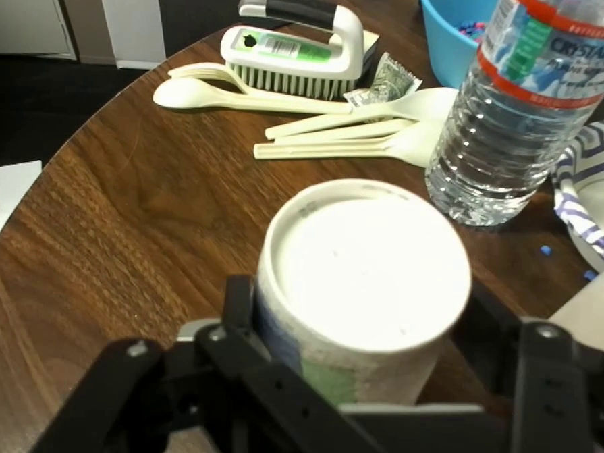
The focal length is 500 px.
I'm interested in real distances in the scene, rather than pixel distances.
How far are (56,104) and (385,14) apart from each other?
1.613 metres

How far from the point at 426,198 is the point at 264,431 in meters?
0.257

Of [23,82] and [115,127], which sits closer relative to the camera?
[115,127]

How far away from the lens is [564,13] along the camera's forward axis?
0.698 ft

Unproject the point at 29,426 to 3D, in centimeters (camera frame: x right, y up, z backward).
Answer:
(-12.5, -9.2, -21.7)

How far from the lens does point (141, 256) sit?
0.276 meters

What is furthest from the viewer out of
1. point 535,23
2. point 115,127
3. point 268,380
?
point 115,127

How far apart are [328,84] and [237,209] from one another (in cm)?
12.4

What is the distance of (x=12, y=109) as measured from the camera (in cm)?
169.7

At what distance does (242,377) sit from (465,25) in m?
0.416

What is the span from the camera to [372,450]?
0.076m

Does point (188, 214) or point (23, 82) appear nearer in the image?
point (188, 214)

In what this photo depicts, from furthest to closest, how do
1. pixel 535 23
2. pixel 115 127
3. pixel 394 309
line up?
pixel 115 127
pixel 535 23
pixel 394 309

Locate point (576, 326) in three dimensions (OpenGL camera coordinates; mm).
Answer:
(115, -42, -218)

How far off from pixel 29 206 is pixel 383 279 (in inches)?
9.42

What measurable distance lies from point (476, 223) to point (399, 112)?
0.097m

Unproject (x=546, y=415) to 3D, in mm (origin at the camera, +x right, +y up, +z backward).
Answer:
(42, -33, -89)

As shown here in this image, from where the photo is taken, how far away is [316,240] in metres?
0.149

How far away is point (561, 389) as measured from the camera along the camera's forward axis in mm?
97

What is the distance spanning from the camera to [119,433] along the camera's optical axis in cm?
8.6

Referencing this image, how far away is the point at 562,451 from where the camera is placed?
78 mm

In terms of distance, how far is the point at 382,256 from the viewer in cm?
14.8
